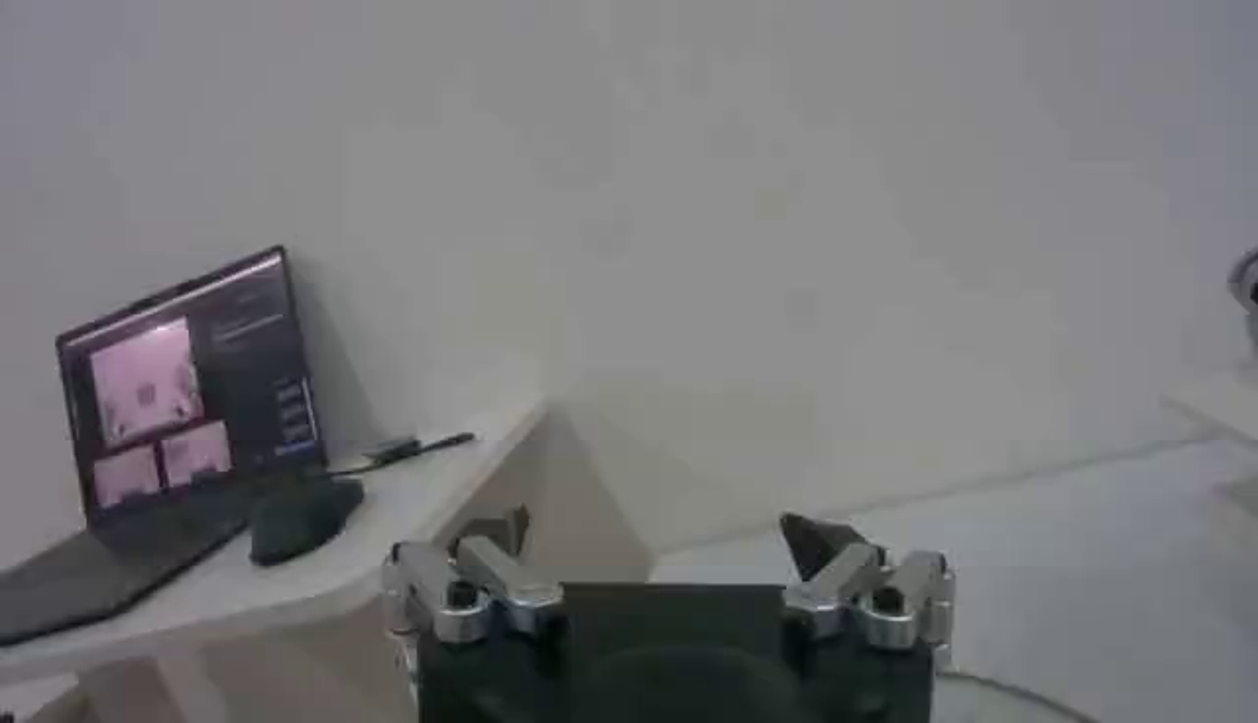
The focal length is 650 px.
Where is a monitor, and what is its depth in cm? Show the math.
Location: (185, 376)
Endpoints: (165, 291), (209, 483)
Size in the image = √((209 − 165)² + (483 − 291)²) = 197 px
Physical size ≈ 23.8 cm
Distance from the camera = focal length × physical size ÷ size in the image = 650 × 23.8 ÷ 197 = 78.5 cm
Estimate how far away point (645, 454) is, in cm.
69.8
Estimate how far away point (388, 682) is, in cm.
84.9
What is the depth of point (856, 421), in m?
0.64
